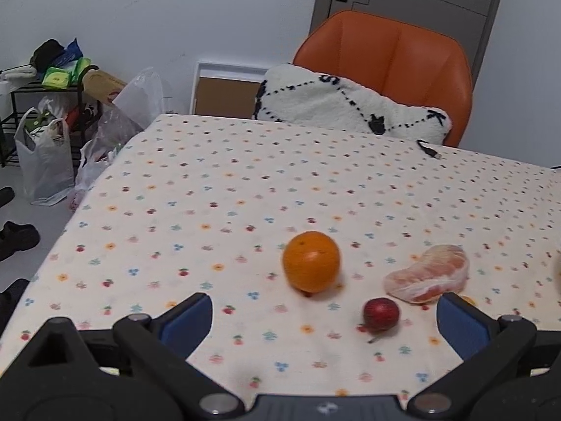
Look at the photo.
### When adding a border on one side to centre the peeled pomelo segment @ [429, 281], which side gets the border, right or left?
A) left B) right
B

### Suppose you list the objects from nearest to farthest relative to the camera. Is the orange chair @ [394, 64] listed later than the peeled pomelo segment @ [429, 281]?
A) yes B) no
A

